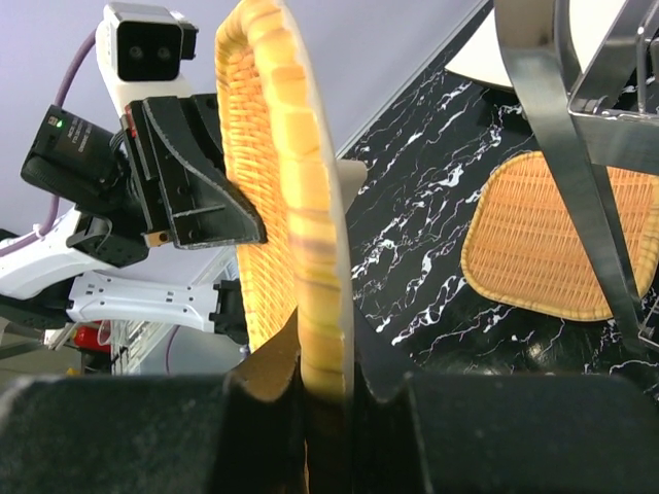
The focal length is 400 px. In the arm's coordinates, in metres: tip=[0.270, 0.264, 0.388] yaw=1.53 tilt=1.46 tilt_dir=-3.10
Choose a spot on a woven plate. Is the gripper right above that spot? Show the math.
Woven plate: at (525, 259)
Where the gripper would land: (555, 427)
Gap right in the picture: about 0.023 m (measured in the arm's xy plane; from this camera angle, the point appears left of the landing spot)
Gap up in the picture: about 0.174 m
Picture right, in the arm's axes = (cos(yaw), sin(yaw)) = (cos(1.53), sin(1.53)) = (0.041, 0.999)
Picture up, in the arm's axes = (-sin(yaw), cos(yaw)) = (-0.999, 0.041)
Move = gap right * picture right + gap up * picture up = 0.023 * (0.041, 0.999) + 0.174 * (-0.999, 0.041) = (-0.173, 0.030) m
New position = tip + move = (0.270, 0.264) + (-0.173, 0.030) = (0.097, 0.294) m
Distance to move = sqrt((-0.173)^2 + 0.030^2) = 0.176 m
Lined up (within 0.02 m)? 0.176 >= 0.02, so no
